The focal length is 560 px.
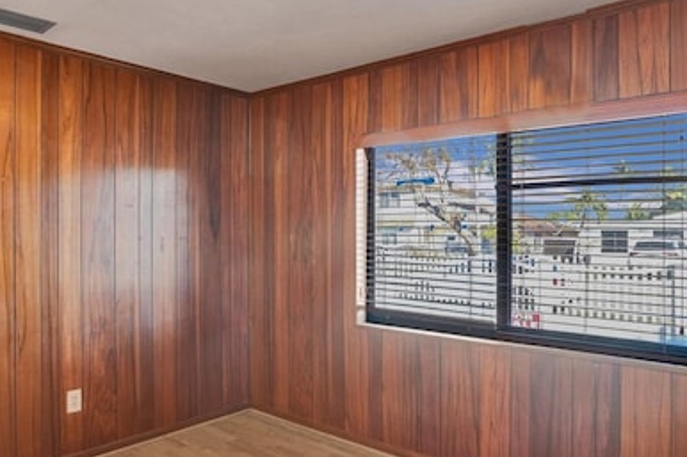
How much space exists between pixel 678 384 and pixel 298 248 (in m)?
2.33

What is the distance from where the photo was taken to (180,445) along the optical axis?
3.58 meters

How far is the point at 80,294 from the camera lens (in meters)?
3.25

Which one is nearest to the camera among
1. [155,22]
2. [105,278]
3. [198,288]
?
[155,22]

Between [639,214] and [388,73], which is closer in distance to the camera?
[639,214]

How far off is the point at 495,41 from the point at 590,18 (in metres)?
0.46

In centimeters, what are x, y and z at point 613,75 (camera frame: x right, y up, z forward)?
(125, 72, 291)

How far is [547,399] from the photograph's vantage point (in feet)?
10.1

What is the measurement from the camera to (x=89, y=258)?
3301mm

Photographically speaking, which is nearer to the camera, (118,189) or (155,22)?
(155,22)

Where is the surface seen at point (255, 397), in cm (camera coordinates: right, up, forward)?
(-71, -134, 436)

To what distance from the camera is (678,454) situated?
8.97 ft

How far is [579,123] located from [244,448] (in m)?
2.72

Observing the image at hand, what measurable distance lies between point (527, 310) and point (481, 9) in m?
1.58

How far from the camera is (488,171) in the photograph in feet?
10.9

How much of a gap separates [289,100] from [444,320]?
6.28 ft

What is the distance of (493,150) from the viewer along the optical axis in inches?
130

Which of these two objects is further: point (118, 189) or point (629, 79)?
point (118, 189)

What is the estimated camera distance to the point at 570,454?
9.85ft

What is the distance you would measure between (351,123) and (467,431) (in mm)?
2027

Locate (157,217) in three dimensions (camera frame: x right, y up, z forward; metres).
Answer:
(-1.28, 0.07, 3.72)

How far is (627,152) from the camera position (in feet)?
9.56

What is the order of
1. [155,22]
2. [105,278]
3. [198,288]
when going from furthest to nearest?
1. [198,288]
2. [105,278]
3. [155,22]
